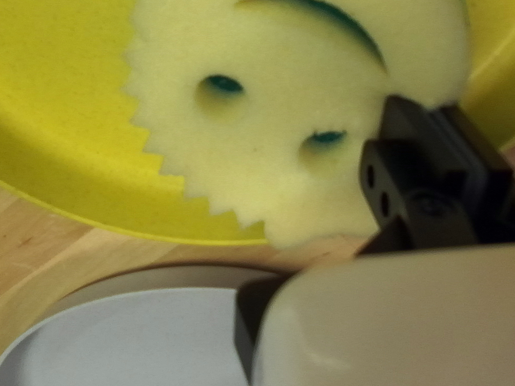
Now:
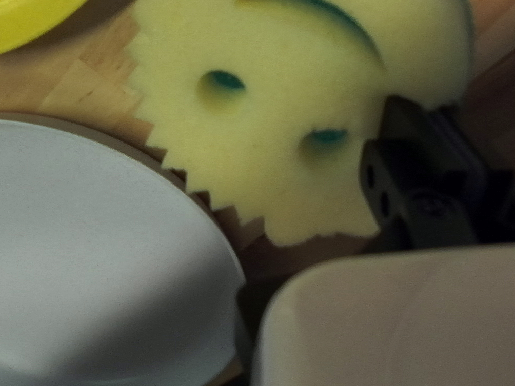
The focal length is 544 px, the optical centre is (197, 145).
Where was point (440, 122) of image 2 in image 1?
on the gripper
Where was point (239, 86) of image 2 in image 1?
moved
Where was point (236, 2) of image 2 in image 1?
moved
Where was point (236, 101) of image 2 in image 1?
moved
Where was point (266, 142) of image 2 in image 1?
moved
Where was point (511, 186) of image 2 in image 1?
on the gripper
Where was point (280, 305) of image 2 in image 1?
on the gripper
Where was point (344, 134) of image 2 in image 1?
moved
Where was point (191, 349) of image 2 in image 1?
out of view
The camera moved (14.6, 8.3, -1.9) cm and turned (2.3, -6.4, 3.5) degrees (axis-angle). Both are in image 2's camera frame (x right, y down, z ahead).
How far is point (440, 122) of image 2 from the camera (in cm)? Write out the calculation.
Match in image 1: it moves with the camera, so can't triangulate
Depth by eye ≈ 13.4 cm
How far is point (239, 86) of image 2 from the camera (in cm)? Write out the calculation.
Match in image 1: it moved, so can't triangulate
Depth by eye ≈ 16.3 cm
